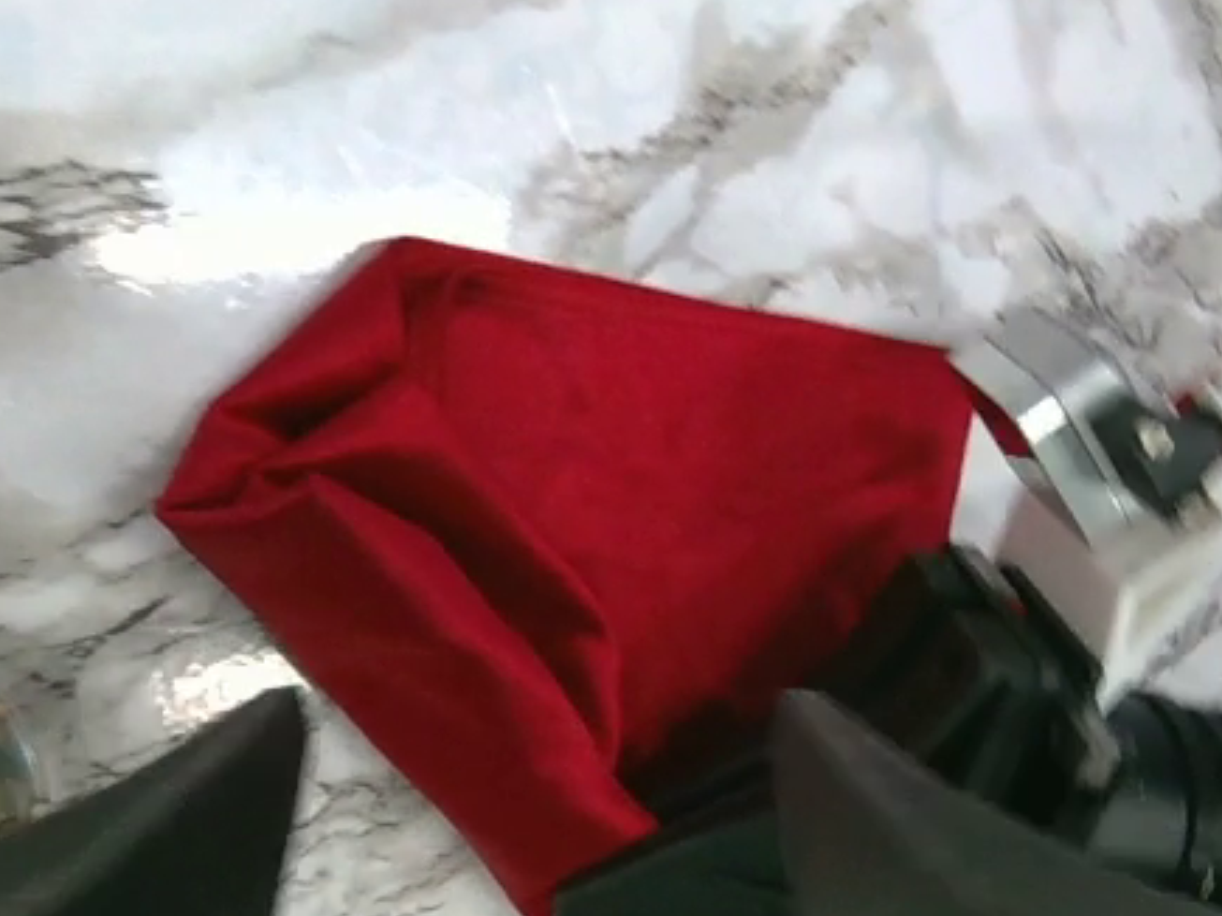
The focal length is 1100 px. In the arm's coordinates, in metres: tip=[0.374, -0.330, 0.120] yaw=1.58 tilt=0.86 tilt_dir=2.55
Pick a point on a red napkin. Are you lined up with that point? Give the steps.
Red napkin: at (552, 515)
Spot straight below the gripper: (320, 603)
Error right in the image: about 0.063 m
Error up in the image: about 0.010 m
Image right, in the arm's axes = (cos(yaw), sin(yaw)) = (cos(1.58), sin(1.58)) = (-0.009, 1.000)
Image up, in the arm's axes = (-sin(yaw), cos(yaw)) = (-1.000, -0.009)
Move = error right * image right + error up * image up = 0.063 * (-0.009, 1.000) + 0.010 * (-1.000, -0.009) = (-0.011, 0.063) m
New position = tip + move = (0.374, -0.330) + (-0.011, 0.063) = (0.363, -0.267) m
Length of the move = sqrt((-0.011)^2 + 0.063^2) = 0.064 m
Lined up (within 0.02 m)? 0.064 >= 0.02, so no
